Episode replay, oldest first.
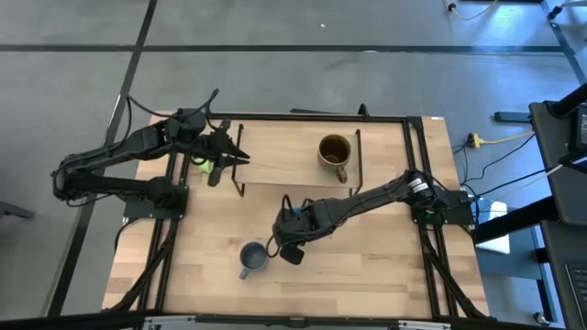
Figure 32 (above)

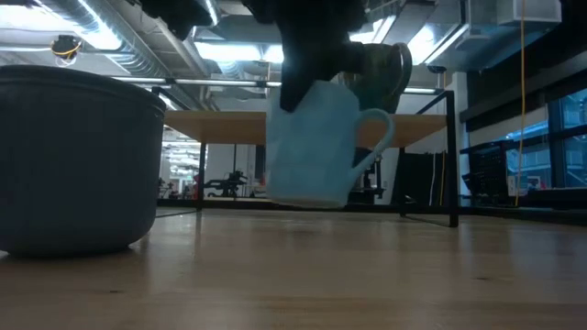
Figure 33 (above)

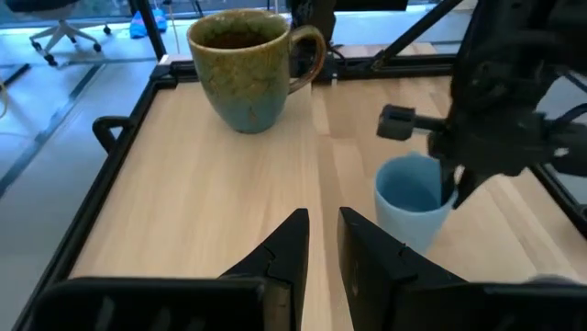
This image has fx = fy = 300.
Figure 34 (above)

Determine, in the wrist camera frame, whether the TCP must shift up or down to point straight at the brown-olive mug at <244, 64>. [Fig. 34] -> up
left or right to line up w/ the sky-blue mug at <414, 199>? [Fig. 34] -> right
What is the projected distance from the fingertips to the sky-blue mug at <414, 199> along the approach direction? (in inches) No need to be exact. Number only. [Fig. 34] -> 10
